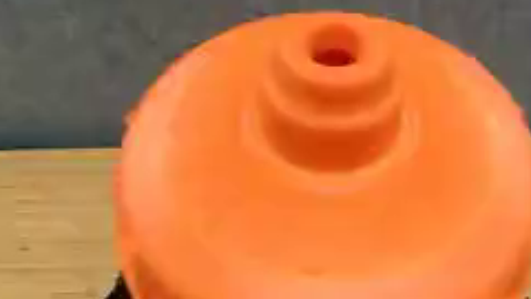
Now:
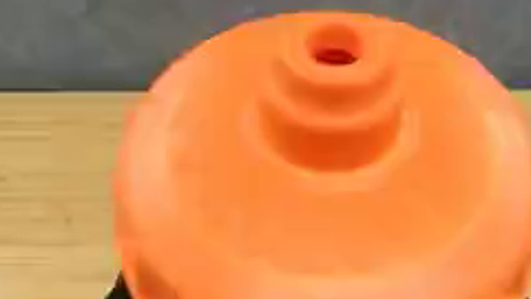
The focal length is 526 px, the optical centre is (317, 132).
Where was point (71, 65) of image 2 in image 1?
[91, 120]
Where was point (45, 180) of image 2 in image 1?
[68, 248]
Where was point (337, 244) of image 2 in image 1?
moved
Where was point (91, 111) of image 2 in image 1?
[112, 170]
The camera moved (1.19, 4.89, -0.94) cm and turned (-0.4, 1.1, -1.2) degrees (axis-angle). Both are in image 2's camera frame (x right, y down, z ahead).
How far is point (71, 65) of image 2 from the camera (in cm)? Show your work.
Same point in image 1: (91, 120)
Lens distortion: small
With the camera's turn undone = (91, 120) rotated by (0.4, -1.1, 1.2) degrees = (79, 111)
Parallax in y = 111 - 65 = 46 px
Pixels from centre = 111 - 132 = -21 px
Depth = (focal length × move down - pixels from centre × move ahead) / parallax = (526 × 4.89 - (-21) × (-0.94)) / 46 = (2572.14 - 19.74) / 46 = 2552.4 / 46 = 55.5 cm
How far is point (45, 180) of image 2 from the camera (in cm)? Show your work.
Same point in image 1: (68, 248)
Lens distortion: small
With the camera's turn undone = (68, 248) rotated by (0.4, -1.1, 1.2) degrees = (54, 240)
Parallax in y = 240 - 180 = 60 px
Pixels from centre = 240 - 132 = 108 px
Depth = (focal length × move down - pixels from centre × move ahead) / parallax = (526 × 4.89 - 108 × (-0.94)) / 60 = (2572.14 - (-101.52)) / 60 = 2673.66 / 60 = 44.6 cm
